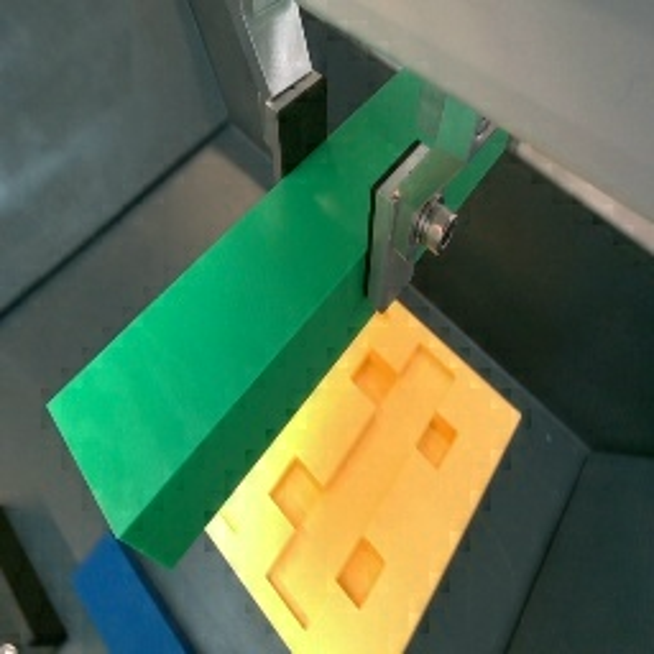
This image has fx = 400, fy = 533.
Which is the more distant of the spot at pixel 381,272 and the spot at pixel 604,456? The spot at pixel 604,456.
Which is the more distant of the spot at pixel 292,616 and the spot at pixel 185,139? The spot at pixel 185,139.
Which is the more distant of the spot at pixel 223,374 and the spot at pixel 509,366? The spot at pixel 509,366.
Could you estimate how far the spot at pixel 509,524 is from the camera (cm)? About 36.2 centimeters.
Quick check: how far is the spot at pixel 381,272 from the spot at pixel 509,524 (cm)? About 32.4 centimeters.
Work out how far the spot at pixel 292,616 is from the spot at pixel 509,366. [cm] About 28.1 centimeters.
